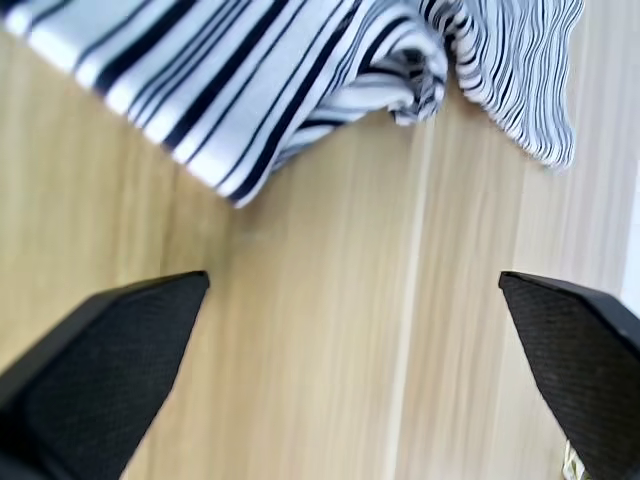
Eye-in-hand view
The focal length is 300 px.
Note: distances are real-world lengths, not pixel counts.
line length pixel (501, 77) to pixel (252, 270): 21 cm
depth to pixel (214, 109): 10 cm
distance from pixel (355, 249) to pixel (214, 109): 8 cm
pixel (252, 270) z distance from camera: 11 cm
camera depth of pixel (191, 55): 9 cm
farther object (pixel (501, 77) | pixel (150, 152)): pixel (501, 77)
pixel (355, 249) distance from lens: 15 cm
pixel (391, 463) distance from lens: 18 cm
